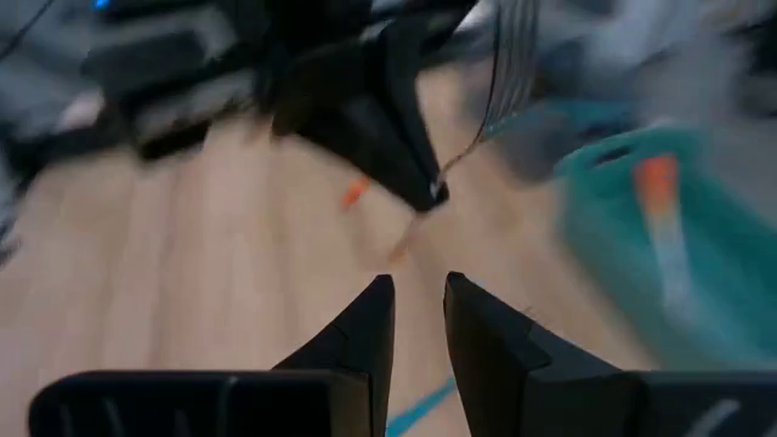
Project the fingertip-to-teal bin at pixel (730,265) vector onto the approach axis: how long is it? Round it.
The teal bin: 8 inches.
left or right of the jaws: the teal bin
I'd say right.
